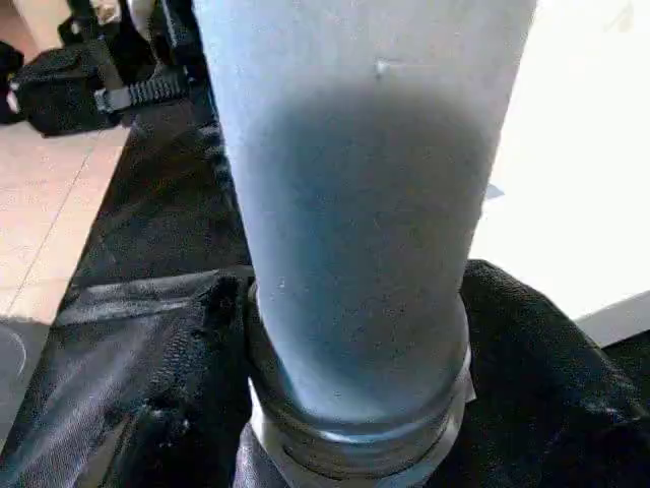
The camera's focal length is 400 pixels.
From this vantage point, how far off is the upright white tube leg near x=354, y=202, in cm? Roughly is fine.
6
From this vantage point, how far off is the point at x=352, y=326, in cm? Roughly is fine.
7
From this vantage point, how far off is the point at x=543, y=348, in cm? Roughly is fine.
7
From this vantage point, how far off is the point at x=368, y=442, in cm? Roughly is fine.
9
